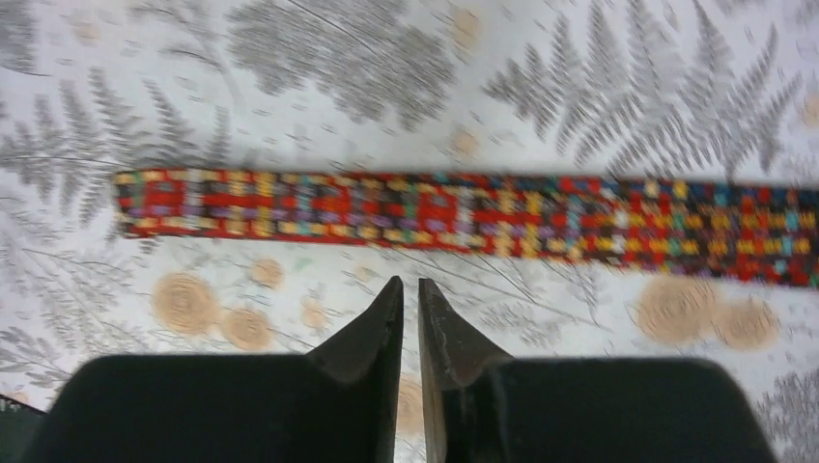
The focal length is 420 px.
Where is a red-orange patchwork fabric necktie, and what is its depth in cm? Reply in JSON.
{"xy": [720, 231], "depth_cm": 21.6}
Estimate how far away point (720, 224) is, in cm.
21.6
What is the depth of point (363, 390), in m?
0.072
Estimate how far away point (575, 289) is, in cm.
23.7
